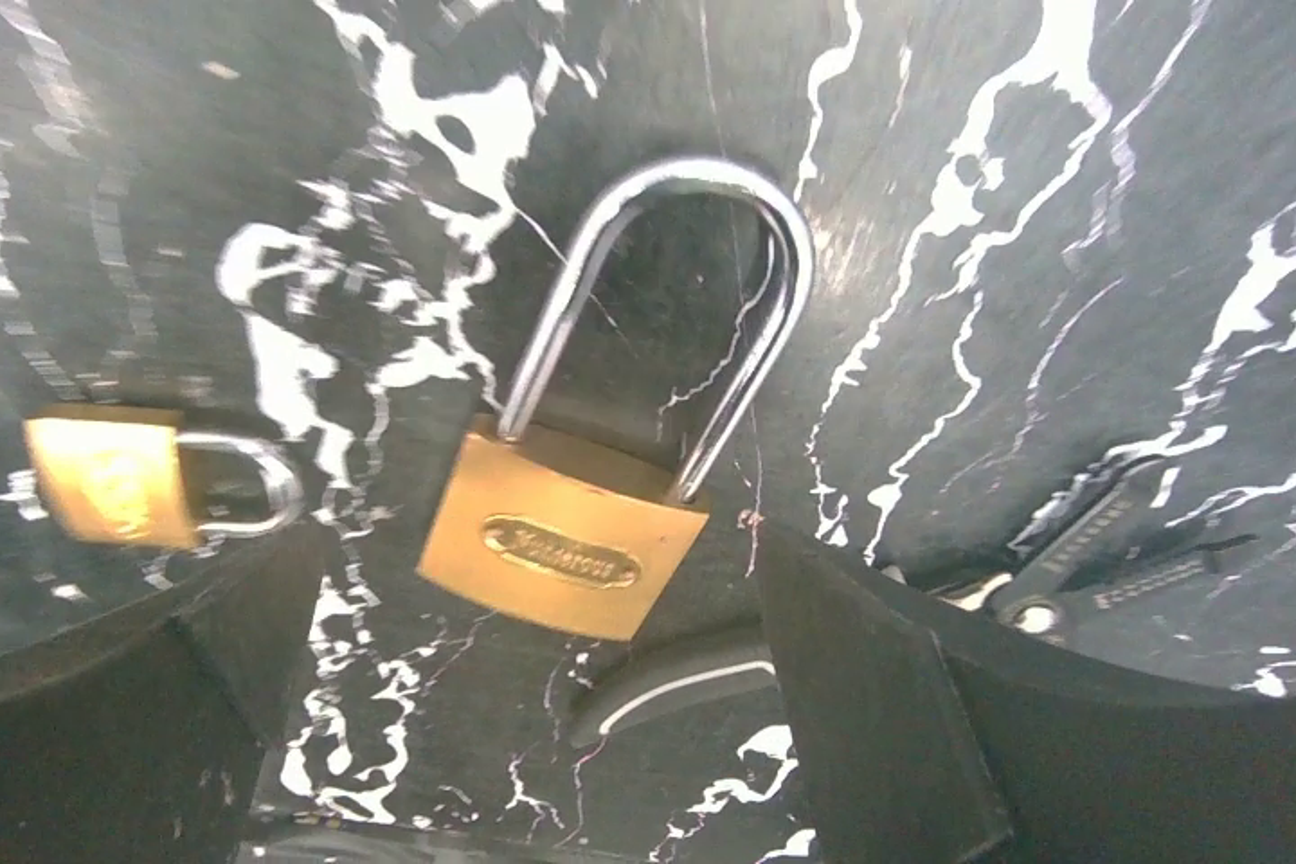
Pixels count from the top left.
Question: Taking the shackle seen at (688, 175) as the starting point, is the padlock seen at (566, 526) up or down in the frame?
Answer: Down

Question: Hey, quick question: would the padlock seen at (566, 526) be narrow enough for the gripper if the fingers open to 0.03 metres? (yes/no)
Answer: No

